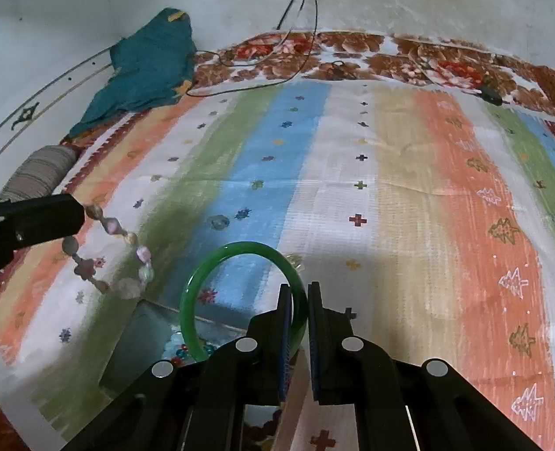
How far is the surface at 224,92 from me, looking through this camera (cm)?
65.1 cm

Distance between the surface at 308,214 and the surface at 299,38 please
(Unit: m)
0.788 m

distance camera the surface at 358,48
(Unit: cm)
69.3 cm

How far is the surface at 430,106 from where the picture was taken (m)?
0.463 m

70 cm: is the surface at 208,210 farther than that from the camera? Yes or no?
no

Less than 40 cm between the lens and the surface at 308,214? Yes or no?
yes

